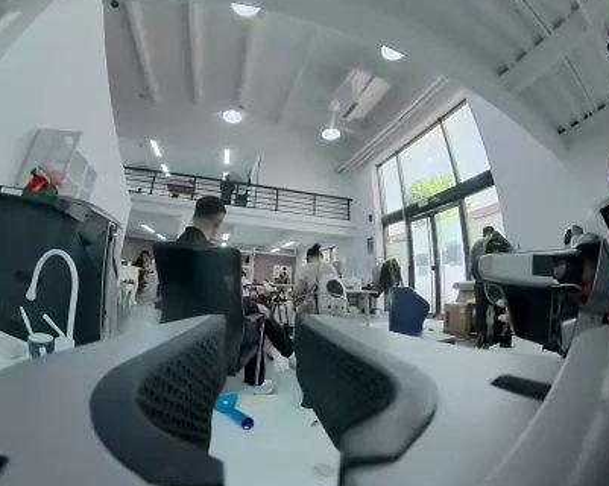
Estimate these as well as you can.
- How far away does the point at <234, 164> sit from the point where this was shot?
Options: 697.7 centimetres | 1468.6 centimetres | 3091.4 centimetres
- 697.7 centimetres
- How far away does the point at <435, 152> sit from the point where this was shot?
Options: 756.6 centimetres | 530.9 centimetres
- 530.9 centimetres
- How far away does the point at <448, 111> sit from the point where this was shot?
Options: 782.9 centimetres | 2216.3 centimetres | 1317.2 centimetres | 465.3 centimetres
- 465.3 centimetres
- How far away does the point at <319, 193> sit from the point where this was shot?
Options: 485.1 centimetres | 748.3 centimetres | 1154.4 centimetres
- 748.3 centimetres
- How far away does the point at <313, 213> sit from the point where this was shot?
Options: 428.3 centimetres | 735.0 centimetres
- 735.0 centimetres
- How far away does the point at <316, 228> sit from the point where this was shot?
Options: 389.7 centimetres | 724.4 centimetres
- 724.4 centimetres
